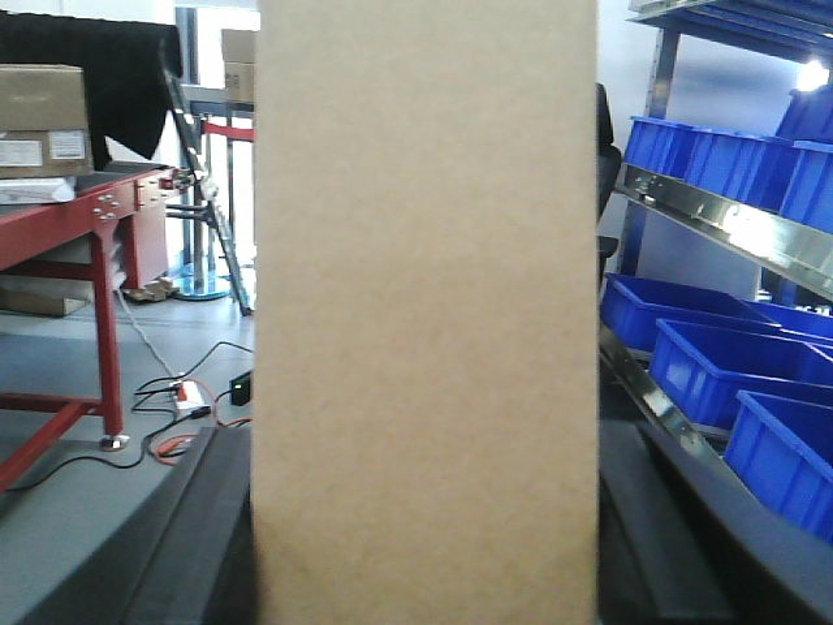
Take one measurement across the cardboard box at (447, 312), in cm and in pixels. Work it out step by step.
Actual size ≈ 4.4 cm
Opposite edges: (255, 312), (596, 312)
Size in pixels = 596 - 255 = 341 px
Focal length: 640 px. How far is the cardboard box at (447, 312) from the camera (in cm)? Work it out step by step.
Distance = focal length × actual size / size in pixels = 640 × 4.4 / 341 = 8.3 cm
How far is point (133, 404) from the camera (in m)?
2.20
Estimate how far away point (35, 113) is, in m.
1.53
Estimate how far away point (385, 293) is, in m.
0.08
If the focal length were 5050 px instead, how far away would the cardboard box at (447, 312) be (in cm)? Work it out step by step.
Distance = focal length × actual size / size in pixels = 5050 × 4.4 / 341 = 65.2 cm
